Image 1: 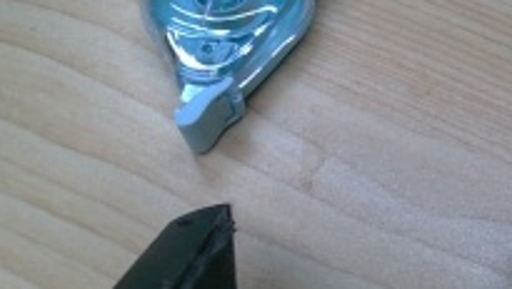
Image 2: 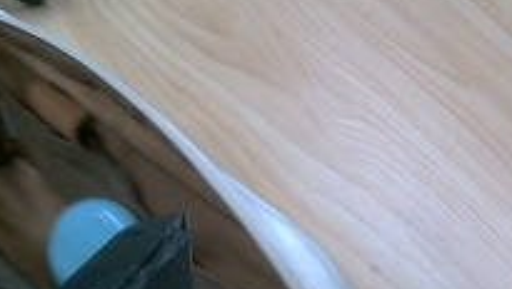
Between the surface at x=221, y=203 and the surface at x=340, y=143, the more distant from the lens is the surface at x=340, y=143.
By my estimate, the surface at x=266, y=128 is 30.7 centimetres from the camera.
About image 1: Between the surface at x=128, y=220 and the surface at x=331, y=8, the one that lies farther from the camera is the surface at x=331, y=8.
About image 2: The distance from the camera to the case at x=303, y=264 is 14.9 centimetres.
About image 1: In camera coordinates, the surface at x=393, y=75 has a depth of 13.0 centimetres.
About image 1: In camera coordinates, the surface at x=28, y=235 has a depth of 12.3 centimetres.
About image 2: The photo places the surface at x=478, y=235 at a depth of 25.6 centimetres.
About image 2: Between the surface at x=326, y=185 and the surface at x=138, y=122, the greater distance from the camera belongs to the surface at x=326, y=185.
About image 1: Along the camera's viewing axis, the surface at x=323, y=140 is 12.3 centimetres out.
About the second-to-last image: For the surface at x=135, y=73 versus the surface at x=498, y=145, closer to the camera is the surface at x=498, y=145.
